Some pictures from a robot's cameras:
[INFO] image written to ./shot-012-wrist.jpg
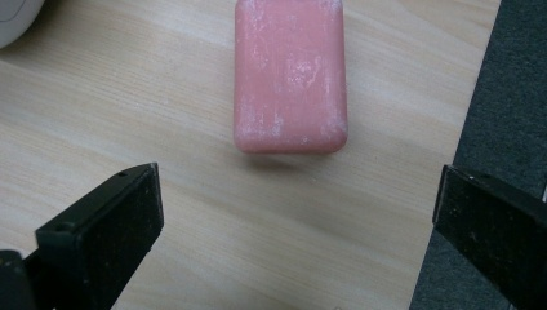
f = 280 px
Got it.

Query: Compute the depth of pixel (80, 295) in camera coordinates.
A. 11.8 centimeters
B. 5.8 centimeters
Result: B. 5.8 centimeters
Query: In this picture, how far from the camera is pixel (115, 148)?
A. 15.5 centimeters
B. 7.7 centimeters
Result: A. 15.5 centimeters
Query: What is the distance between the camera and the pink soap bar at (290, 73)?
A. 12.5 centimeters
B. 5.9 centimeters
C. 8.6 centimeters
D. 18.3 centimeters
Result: A. 12.5 centimeters
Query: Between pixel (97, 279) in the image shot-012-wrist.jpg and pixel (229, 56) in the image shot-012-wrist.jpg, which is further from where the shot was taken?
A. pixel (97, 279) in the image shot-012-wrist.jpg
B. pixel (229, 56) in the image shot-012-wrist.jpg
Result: B. pixel (229, 56) in the image shot-012-wrist.jpg
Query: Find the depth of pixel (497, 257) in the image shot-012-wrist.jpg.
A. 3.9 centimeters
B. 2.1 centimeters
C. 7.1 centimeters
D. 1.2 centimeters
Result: C. 7.1 centimeters
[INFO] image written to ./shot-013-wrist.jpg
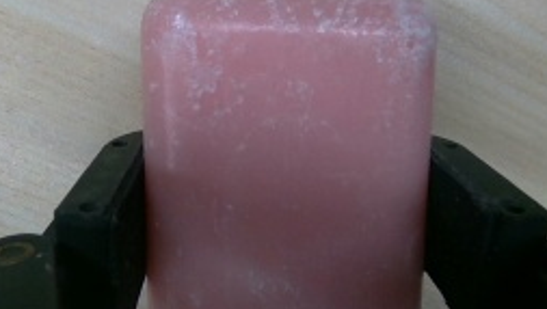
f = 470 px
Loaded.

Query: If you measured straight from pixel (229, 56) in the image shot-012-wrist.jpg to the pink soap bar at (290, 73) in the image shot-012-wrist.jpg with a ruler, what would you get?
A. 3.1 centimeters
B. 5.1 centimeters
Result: B. 5.1 centimeters
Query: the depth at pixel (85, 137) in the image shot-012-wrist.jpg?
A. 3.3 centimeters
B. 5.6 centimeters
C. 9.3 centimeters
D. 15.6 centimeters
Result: D. 15.6 centimeters
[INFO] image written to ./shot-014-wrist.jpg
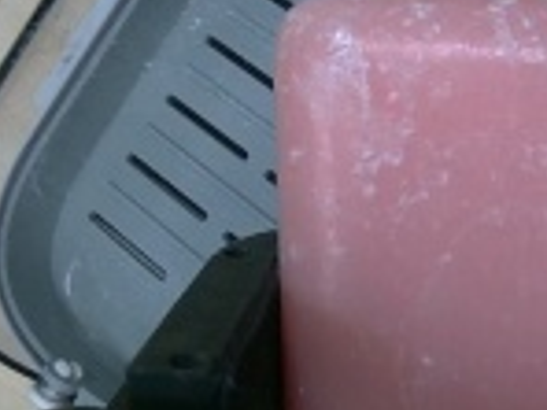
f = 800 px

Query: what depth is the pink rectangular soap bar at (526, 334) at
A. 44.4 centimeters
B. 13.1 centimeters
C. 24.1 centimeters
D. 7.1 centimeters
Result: D. 7.1 centimeters
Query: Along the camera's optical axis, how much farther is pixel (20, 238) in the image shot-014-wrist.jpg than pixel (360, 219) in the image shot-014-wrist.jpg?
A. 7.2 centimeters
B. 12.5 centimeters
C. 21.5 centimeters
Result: B. 12.5 centimeters
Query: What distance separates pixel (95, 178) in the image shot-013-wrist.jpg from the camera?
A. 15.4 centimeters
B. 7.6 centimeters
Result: B. 7.6 centimeters
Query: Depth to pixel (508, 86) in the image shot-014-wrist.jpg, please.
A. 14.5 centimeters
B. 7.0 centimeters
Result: B. 7.0 centimeters
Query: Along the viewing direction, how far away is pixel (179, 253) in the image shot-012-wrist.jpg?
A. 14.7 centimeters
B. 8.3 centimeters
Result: A. 14.7 centimeters
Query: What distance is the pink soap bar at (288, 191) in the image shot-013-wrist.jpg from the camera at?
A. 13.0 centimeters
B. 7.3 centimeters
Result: B. 7.3 centimeters
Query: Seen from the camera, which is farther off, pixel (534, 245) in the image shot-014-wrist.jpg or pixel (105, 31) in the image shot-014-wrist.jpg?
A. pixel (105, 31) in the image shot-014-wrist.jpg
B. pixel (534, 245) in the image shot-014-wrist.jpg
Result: A. pixel (105, 31) in the image shot-014-wrist.jpg
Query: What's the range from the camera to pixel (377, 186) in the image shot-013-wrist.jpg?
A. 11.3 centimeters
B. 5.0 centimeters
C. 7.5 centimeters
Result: C. 7.5 centimeters
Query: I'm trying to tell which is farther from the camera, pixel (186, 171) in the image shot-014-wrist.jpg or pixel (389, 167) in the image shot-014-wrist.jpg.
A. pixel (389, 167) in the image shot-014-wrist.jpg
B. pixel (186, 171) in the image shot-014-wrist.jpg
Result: B. pixel (186, 171) in the image shot-014-wrist.jpg
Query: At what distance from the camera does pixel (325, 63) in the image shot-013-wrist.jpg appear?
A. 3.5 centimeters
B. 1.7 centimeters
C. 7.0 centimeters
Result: C. 7.0 centimeters
